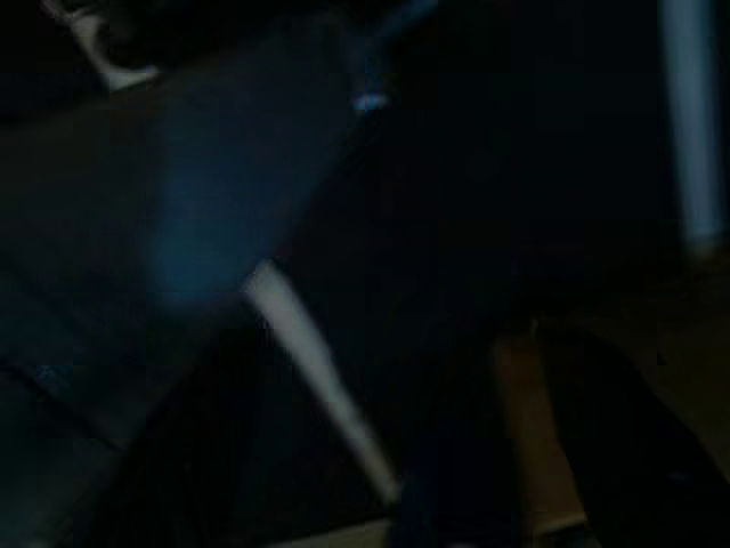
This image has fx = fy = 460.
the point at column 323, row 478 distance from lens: 79.5 centimeters.
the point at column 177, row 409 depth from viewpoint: 7.6 centimeters.
